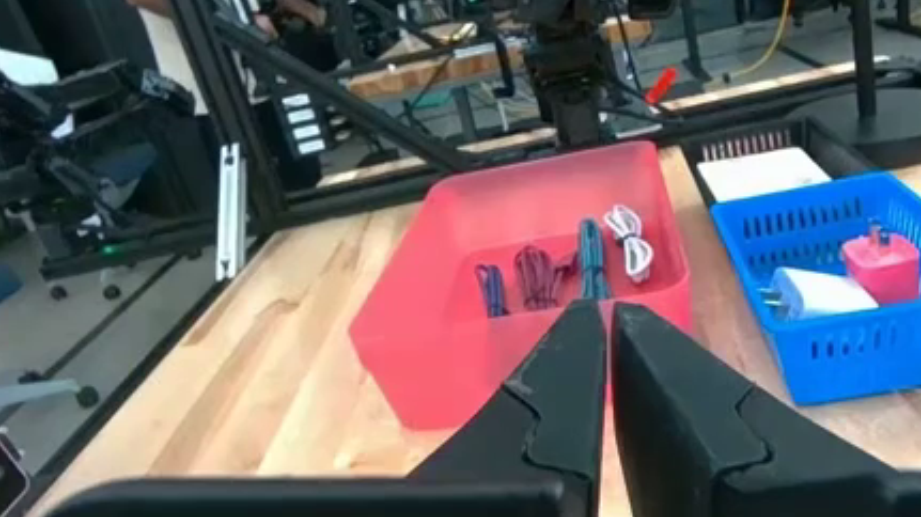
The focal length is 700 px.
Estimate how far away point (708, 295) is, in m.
0.451
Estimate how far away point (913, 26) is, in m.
4.285
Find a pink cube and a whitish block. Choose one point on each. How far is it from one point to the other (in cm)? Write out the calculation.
Pink cube: pixel (872, 261), depth ≈ 37.1 cm
Whitish block: pixel (810, 291), depth ≈ 36.1 cm
Offset across the image ≈ 4.0 cm
Depth offset = 37.1 − 36.1 = 1.0 cm
Straight-line distance = √(offset across the image² + depth offset²) = √(4.0² + 1.0²) = 4.1 cm
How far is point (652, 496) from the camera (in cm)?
8.4
